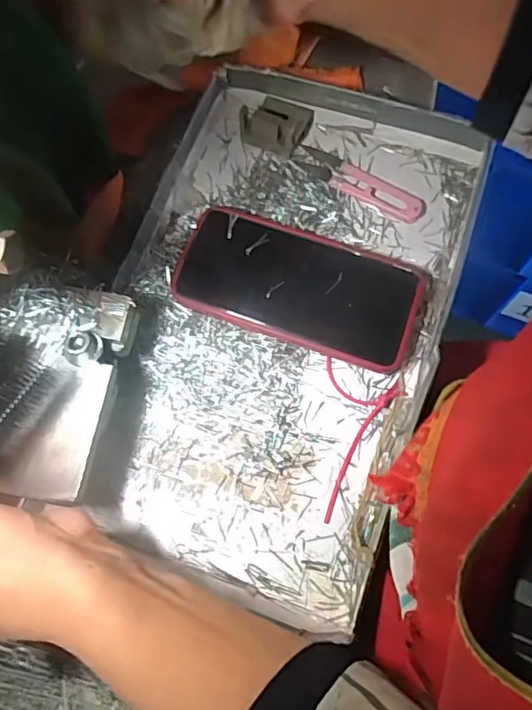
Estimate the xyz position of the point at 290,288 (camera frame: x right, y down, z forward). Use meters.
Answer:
(0.016, -0.044, 0.376)

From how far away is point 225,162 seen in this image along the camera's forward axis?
1.412 ft

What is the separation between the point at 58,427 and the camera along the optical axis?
0.303 m

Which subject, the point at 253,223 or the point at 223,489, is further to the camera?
the point at 253,223

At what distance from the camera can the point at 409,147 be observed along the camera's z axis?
0.427 meters

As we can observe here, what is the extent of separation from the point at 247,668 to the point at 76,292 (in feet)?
0.704

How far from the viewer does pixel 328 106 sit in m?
0.424

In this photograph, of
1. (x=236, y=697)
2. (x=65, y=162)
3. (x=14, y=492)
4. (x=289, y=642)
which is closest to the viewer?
(x=236, y=697)

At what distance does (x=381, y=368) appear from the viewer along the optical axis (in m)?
0.364

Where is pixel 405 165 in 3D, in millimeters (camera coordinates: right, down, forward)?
(105, -143, 423)

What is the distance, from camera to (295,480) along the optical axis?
0.354 metres

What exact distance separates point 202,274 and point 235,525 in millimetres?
165

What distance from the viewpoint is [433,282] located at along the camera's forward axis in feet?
1.299

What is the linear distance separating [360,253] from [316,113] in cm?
12.7

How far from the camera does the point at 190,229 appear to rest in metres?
0.413

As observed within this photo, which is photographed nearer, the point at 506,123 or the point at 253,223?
the point at 506,123

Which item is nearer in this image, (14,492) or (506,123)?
(14,492)

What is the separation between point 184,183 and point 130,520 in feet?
0.799

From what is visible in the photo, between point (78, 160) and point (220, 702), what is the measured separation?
0.316 m

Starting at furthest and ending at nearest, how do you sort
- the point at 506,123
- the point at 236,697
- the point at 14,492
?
the point at 506,123
the point at 14,492
the point at 236,697

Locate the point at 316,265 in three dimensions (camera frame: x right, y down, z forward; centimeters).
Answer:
(3.4, -6.0, 37.9)

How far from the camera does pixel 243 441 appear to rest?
1.189ft

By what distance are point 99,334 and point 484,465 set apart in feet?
0.688
